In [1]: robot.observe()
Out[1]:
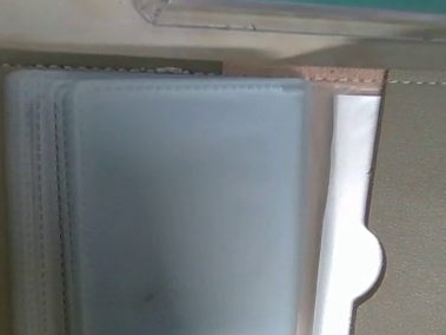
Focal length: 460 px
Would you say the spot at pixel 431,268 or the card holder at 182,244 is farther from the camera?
Ranking the spot at pixel 431,268 and the card holder at 182,244 by depth, the farther comes out as the spot at pixel 431,268.
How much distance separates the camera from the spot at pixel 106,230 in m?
From the viewpoint of this photo, the spot at pixel 106,230 is 0.096 m away.
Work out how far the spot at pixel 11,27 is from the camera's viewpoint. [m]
The spot at pixel 11,27 lies at roughly 0.095 m from the camera.
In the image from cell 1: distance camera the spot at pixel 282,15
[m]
In camera coordinates, the spot at pixel 282,15 has a depth of 0.123 m.
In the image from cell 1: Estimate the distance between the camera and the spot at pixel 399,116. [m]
In camera coordinates, the spot at pixel 399,116 has a depth of 0.126 m.
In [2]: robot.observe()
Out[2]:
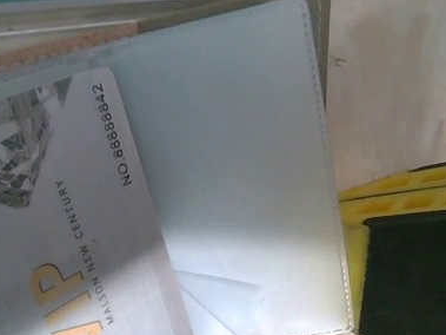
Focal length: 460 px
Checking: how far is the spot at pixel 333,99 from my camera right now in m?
Measured from the camera, the spot at pixel 333,99 is 0.168 m away.
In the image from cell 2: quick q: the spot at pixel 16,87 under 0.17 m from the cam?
Yes.
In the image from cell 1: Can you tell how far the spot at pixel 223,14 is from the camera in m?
The distance between the lens and the spot at pixel 223,14 is 0.116 m.
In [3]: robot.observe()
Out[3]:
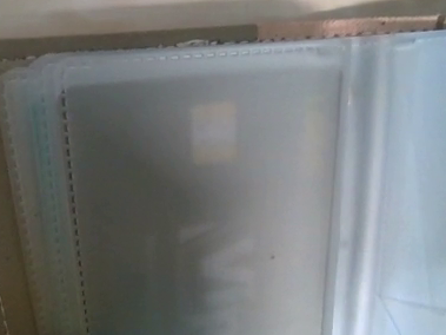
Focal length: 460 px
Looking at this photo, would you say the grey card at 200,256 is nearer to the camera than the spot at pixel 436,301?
Yes.
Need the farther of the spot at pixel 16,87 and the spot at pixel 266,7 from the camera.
Of the spot at pixel 16,87 and the spot at pixel 266,7, the one with the larger depth is the spot at pixel 266,7.
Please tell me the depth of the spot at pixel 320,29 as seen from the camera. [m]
As far as I can tell, the spot at pixel 320,29 is 0.103 m from the camera.
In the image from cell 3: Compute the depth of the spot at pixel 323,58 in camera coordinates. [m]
The spot at pixel 323,58 appears at a camera distance of 0.095 m.
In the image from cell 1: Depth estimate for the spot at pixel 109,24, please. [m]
From where the picture was taken, the spot at pixel 109,24 is about 0.104 m away.
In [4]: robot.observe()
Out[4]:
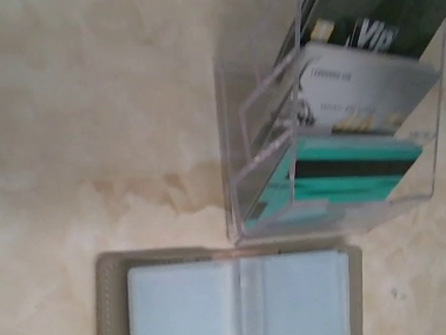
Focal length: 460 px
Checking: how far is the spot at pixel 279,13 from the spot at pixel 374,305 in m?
The real-world distance between the spot at pixel 279,13 and the spot at pixel 374,305 is approximately 0.186 m.
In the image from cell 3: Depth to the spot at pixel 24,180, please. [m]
The range from the camera to the spot at pixel 24,180 is 0.076 m.
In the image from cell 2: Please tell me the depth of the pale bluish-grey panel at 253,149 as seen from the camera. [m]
Seen from the camera, the pale bluish-grey panel at 253,149 lies at a depth of 0.125 m.
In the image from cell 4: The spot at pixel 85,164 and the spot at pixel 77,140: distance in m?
The straight-line distance between the spot at pixel 85,164 and the spot at pixel 77,140 is 0.011 m.
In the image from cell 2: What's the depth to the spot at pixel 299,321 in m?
The image puts the spot at pixel 299,321 at a depth of 0.136 m.
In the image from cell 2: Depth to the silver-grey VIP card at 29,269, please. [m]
The silver-grey VIP card at 29,269 has a depth from the camera of 0.095 m.
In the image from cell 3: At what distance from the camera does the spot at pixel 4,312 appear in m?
Along the camera's viewing axis, the spot at pixel 4,312 is 0.081 m out.
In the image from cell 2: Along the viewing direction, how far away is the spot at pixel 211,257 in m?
Measured from the camera, the spot at pixel 211,257 is 0.129 m away.
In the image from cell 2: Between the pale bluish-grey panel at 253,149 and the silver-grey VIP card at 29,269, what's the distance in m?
Between the pale bluish-grey panel at 253,149 and the silver-grey VIP card at 29,269, the distance is 0.064 m.
